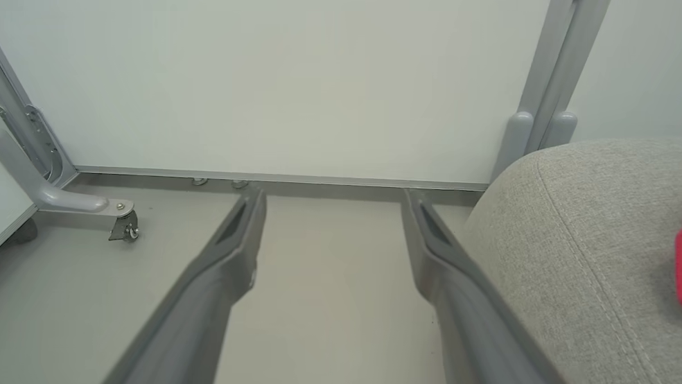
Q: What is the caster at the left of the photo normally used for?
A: It lets the thing it is attached to roll across the floor.
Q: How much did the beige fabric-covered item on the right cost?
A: Can't tell from the photo.
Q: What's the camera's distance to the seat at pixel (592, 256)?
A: 24.9 cm.
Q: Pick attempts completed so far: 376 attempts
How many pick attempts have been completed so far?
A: 376 attempts
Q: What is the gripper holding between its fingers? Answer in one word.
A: Nothing
